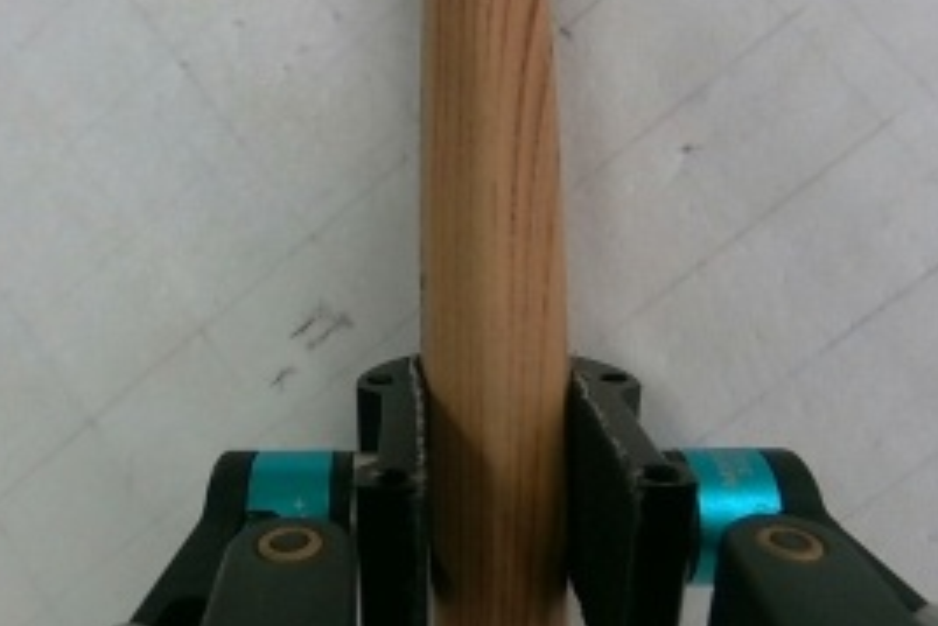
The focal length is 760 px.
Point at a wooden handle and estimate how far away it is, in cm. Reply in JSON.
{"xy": [491, 211], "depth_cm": 8.3}
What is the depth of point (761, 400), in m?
0.103
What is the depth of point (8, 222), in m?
0.127
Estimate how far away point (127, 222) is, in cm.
12.2
